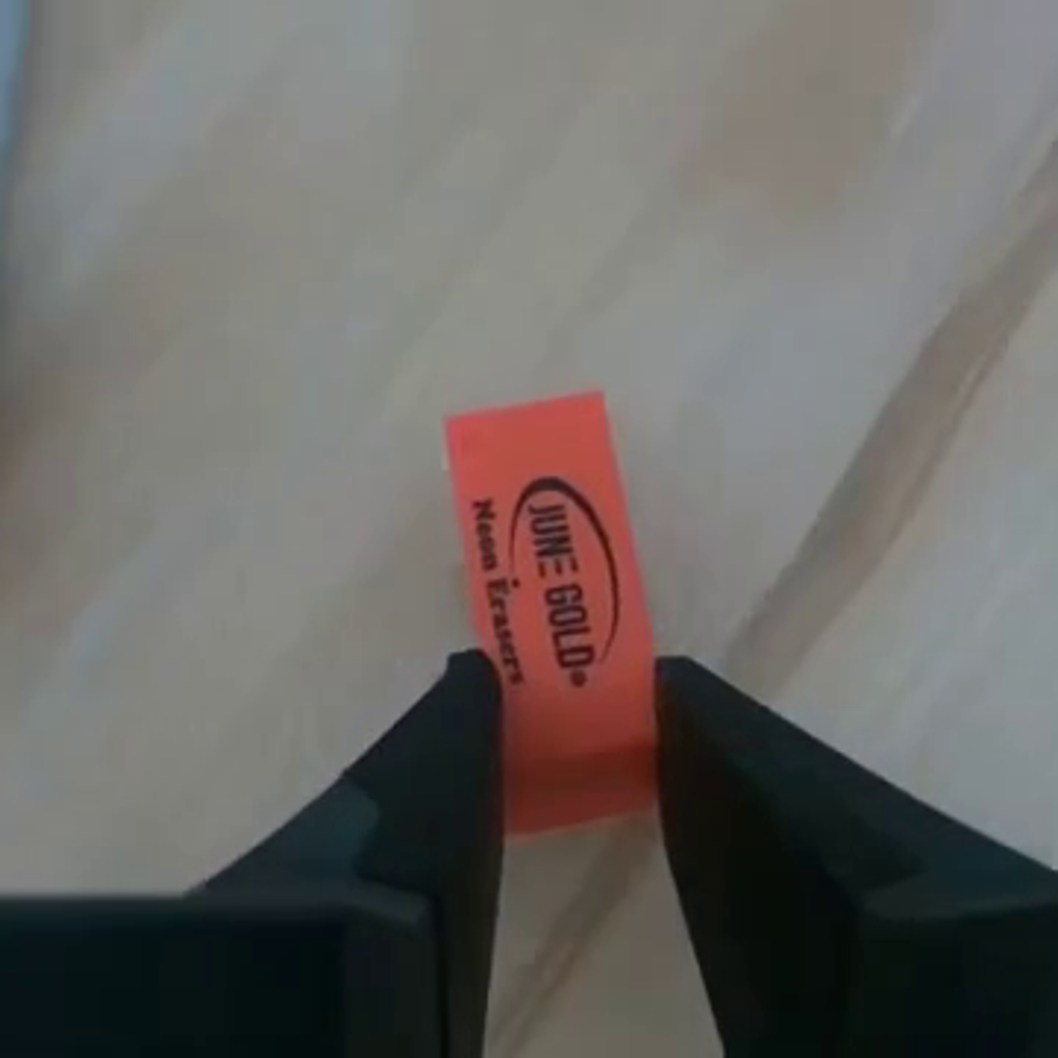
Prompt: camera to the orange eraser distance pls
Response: 10.8cm

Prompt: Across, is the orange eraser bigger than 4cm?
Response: Nope

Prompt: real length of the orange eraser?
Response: 4.8cm

